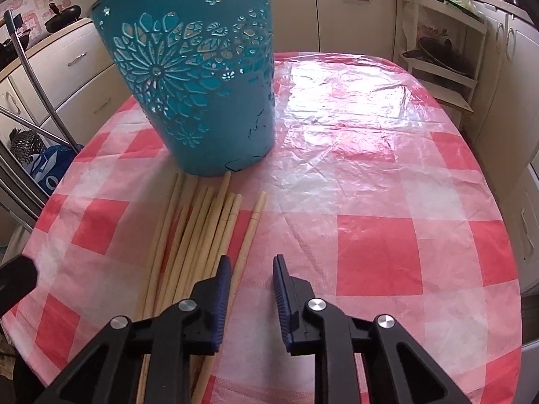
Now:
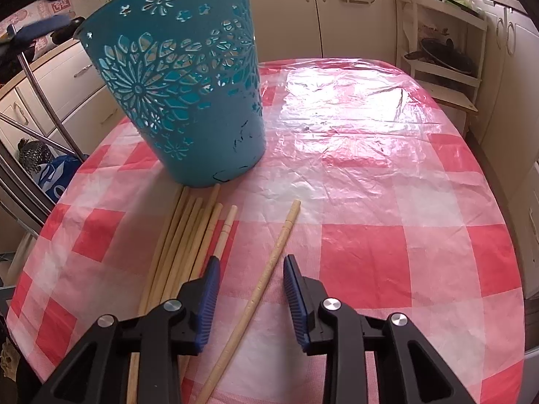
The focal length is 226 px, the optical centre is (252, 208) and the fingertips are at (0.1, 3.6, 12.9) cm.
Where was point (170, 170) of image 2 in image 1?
[178, 158]
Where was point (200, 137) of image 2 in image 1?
[215, 124]
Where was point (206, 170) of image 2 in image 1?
[218, 159]
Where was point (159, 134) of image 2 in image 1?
[172, 120]
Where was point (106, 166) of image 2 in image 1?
[106, 154]
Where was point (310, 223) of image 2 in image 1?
[325, 213]
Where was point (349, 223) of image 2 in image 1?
[362, 214]
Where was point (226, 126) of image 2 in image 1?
[243, 114]
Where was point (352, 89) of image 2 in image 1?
[356, 84]
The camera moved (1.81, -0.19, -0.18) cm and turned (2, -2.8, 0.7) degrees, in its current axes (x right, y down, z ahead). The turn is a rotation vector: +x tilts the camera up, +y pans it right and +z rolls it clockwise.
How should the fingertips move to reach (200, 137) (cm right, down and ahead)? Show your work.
In image 1: (215, 124)
Lens distortion: small
With the camera's turn undone = (215, 124) rotated by (-2, 2.8, -0.7) degrees = (226, 134)
Parallax in x = 226 - 200 = 26 px
Pixels from centre = 226 - 252 = -26 px
Depth = (focal length * move right - pixels from centre * move ahead) / parallax = (226 * 1.81 - (-26) * (-0.18)) / 26 = (409.06 - 4.68) / 26 = 404.38 / 26 = 15.6 cm
Right of the camera: about -3.8 cm
Down from the camera: about -5.1 cm
Offset = (right, down, depth) - fingertips = (-3.8, -5.1, 15.6) - (0.1, 3.6, 12.9) = (-3.9, -8.7, 2.7) cm
Between the fingers? no
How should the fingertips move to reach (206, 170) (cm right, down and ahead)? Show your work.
In image 1: (218, 159)
Lens distortion: small
With the camera's turn undone = (218, 159) rotated by (-2, 2.8, -0.7) degrees = (229, 168)
Parallax in x = 229 - 206 = 23 px
Pixels from centre = 229 - 252 = -23 px
Depth = (focal length * move right - pixels from centre * move ahead) / parallax = (226 * 1.81 - (-23) * (-0.18)) / 23 = (409.06 - 4.14) / 23 = 404.92 / 23 = 17.6 cm
Right of the camera = (x - centre x) * depth / focal length = (206 - 252) * 17.6 / 226 = -3.6 cm
Down from the camera = (y - centre y) * depth / focal length = (170 - 208) * 17.6 / 226 = -3.0 cm
Offset = (right, down, depth) - fingertips = (-3.6, -3.0, 17.6) - (0.1, 3.6, 12.9) = (-3.7, -6.6, 4.7) cm
Between the fingers? no
